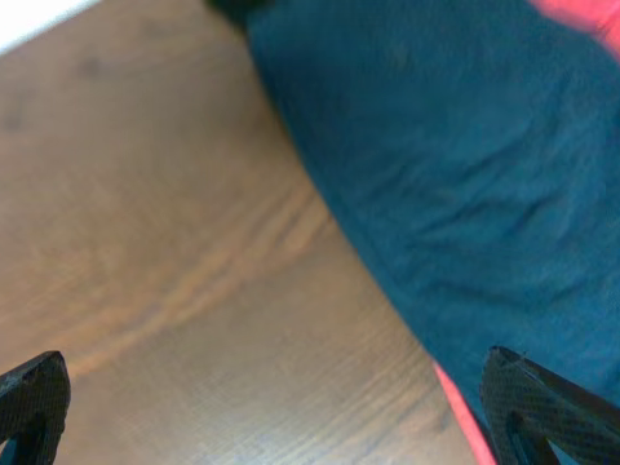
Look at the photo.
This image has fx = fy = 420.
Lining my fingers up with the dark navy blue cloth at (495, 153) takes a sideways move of one hundred eighty-three millimetres right.
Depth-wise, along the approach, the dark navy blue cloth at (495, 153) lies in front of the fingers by two hundred sixty-eight millimetres.
